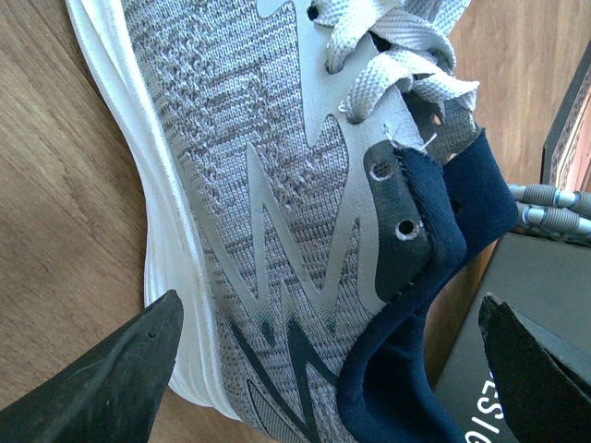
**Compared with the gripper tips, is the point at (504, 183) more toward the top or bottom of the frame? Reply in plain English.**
The point at (504, 183) is nearer the top of the frame than the gripper tips.

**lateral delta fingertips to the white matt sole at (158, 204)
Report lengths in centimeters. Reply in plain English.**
To line the gripper up with the white matt sole at (158, 204), it needs to move 5.8 centimeters left.

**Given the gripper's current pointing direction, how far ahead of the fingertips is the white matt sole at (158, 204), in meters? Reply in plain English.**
The white matt sole at (158, 204) lies ahead of the gripper tips, along the gripper axis, by 0.040 meters.

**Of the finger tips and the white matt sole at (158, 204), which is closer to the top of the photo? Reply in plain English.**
The white matt sole at (158, 204) is nearer the top of the photo than the finger tips.

